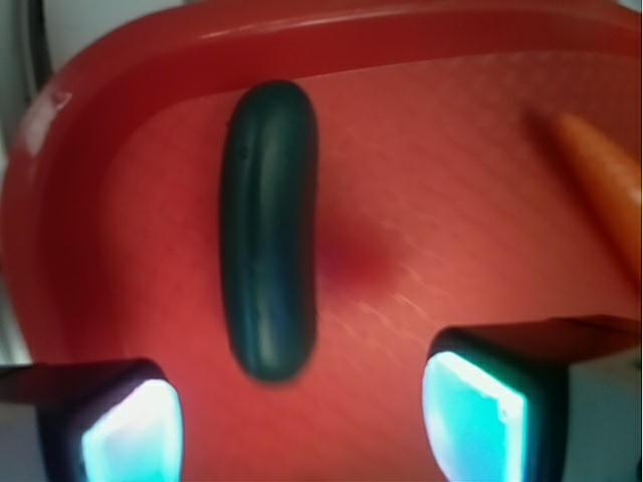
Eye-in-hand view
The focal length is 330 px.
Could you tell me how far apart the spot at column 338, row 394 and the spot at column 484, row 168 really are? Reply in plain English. Close to 0.081 m.
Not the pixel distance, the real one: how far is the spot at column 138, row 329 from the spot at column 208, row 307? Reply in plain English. 0.022 m or so.
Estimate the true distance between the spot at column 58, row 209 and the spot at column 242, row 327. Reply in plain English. Best guess: 0.056 m.
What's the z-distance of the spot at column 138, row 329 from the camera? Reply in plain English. About 0.094 m from the camera.
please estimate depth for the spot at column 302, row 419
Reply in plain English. It's roughly 0.100 m from the lens.
